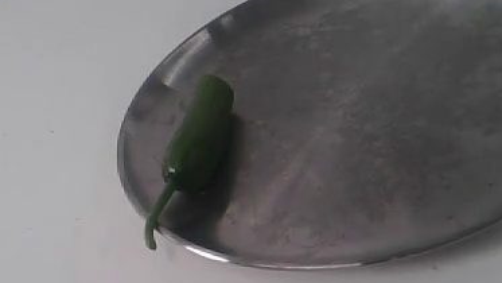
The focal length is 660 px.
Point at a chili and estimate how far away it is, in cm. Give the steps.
Location: (195, 148)
Edges: (165, 154), (211, 176)
Span in the image = sqrt((211 - 165)^2 + (176 - 154)^2) = 51 px
True span ≈ 2.6 cm
Depth = focal length * true span / span in the image = 660 * 2.6 / 51 = 33.6 cm
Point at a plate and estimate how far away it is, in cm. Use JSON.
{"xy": [397, 123], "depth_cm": 32.5}
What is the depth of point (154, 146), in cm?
37.3
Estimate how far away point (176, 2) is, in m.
0.517
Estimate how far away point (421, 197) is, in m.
0.284
